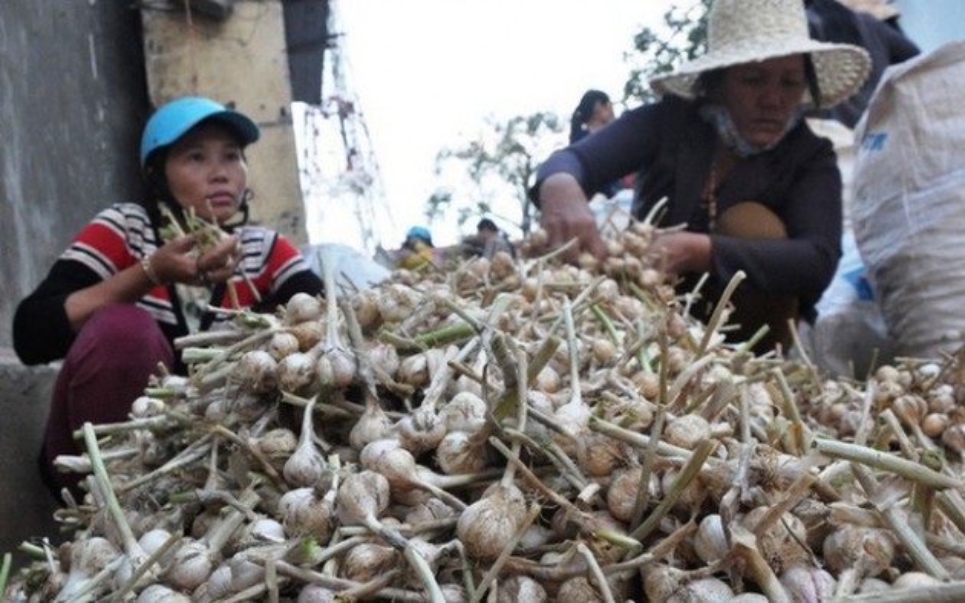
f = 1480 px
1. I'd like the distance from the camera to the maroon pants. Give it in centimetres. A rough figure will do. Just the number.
257
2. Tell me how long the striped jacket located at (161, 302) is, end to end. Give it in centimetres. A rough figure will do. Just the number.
55
